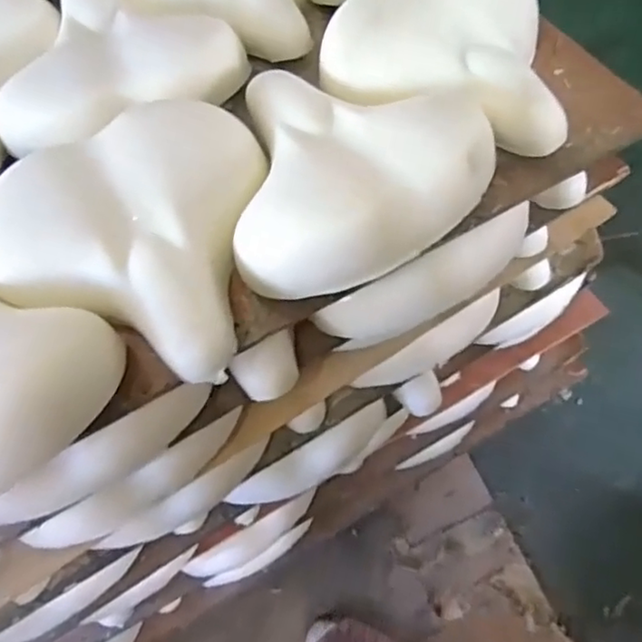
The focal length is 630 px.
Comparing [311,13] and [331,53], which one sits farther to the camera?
[311,13]

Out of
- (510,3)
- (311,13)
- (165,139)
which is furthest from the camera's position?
(311,13)

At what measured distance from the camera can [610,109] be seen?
598mm

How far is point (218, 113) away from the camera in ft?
1.89

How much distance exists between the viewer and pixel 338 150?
520mm

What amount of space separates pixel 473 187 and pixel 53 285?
34.3cm

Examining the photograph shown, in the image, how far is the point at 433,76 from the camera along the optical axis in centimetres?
56.3

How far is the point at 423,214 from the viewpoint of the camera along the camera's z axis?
1.613 ft

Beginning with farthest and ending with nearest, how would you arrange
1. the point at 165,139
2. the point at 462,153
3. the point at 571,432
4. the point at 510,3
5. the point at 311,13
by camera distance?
the point at 571,432 → the point at 311,13 → the point at 510,3 → the point at 165,139 → the point at 462,153

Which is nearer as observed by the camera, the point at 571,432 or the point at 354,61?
the point at 354,61

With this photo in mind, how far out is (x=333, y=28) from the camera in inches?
22.88

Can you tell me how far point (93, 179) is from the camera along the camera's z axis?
0.51m

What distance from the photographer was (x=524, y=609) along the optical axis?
1185mm

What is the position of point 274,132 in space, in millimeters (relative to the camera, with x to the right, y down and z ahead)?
(-42, -171, 560)

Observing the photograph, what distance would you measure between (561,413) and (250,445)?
843 millimetres

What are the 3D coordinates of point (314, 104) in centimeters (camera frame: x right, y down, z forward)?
(-0.6, -19.9, 56.1)

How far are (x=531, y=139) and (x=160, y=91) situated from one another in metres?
0.34

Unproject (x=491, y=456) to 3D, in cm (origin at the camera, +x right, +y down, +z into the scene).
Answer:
(34.6, 26.7, 129.9)

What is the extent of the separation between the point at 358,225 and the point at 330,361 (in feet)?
0.90

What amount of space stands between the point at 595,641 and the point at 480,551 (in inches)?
9.33

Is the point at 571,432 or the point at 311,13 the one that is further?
the point at 571,432

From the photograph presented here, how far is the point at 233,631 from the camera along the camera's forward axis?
123.9cm

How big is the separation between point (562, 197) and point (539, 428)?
78.2cm
